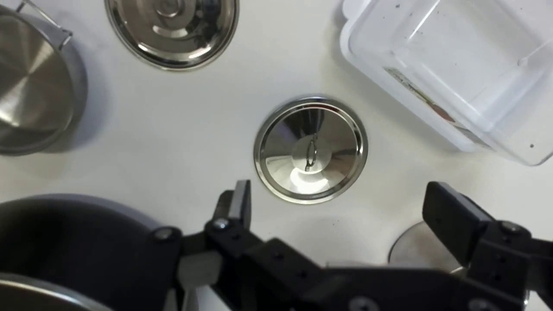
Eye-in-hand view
The silver pot seen at (x=43, y=72) and the round silver lid seen at (x=309, y=151): distance?
21.8 cm
What width must the gripper clear to close on the round silver lid seen at (x=309, y=151)?
10.1 cm
Say the depth of the round silver lid seen at (x=309, y=151).
28.1 cm
